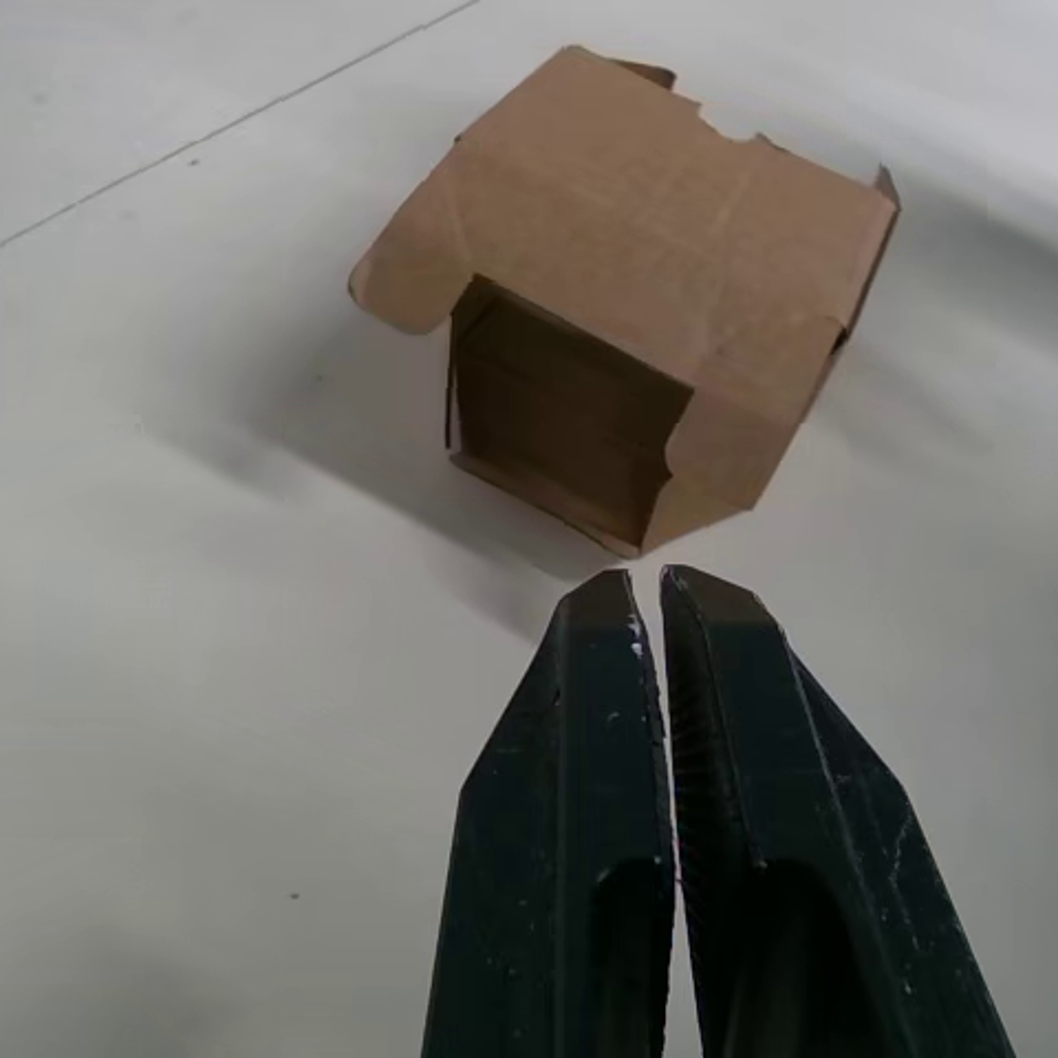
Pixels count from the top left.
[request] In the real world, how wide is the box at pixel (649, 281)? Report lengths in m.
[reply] 0.091 metres
